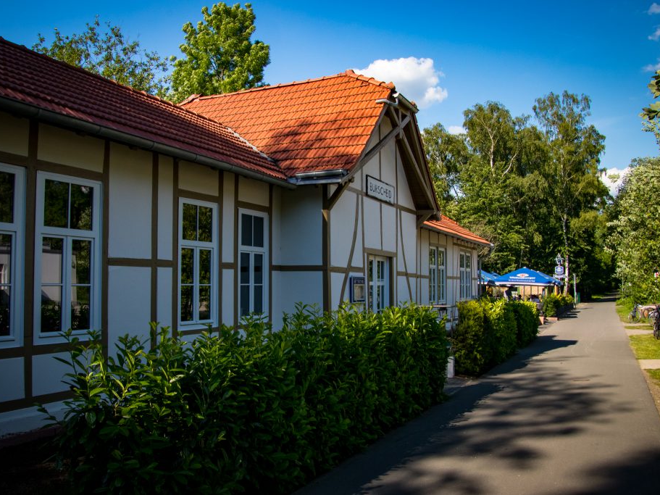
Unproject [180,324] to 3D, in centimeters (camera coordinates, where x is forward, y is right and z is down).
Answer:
(929, -234, 120)

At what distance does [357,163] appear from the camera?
11672 millimetres

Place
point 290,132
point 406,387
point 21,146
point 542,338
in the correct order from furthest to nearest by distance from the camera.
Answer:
1. point 542,338
2. point 290,132
3. point 406,387
4. point 21,146

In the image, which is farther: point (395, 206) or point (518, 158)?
point (518, 158)

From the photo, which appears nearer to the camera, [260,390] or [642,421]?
[260,390]

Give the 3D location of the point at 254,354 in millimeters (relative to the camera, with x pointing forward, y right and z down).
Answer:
(5111, -645, 917)

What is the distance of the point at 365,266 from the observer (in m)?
13.9

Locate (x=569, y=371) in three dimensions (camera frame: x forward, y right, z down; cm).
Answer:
(1433, 566, 294)

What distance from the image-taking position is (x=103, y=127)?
24.3 feet

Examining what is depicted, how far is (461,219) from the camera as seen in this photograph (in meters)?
49.4

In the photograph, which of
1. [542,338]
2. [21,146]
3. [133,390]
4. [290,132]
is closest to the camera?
[133,390]

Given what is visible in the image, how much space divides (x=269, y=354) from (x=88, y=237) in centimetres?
375

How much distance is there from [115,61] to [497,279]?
25738mm

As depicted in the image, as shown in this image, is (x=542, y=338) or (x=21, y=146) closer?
(x=21, y=146)

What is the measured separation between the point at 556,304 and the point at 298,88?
29.2 meters

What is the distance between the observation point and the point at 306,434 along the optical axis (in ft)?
18.9

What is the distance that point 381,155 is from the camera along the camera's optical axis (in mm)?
14933

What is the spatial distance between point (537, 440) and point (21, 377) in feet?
20.7

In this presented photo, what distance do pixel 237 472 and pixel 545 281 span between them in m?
35.5

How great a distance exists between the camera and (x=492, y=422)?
28.4 ft

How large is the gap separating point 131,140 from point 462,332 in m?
8.75

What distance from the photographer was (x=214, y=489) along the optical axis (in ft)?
14.3

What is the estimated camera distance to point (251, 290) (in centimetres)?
1119
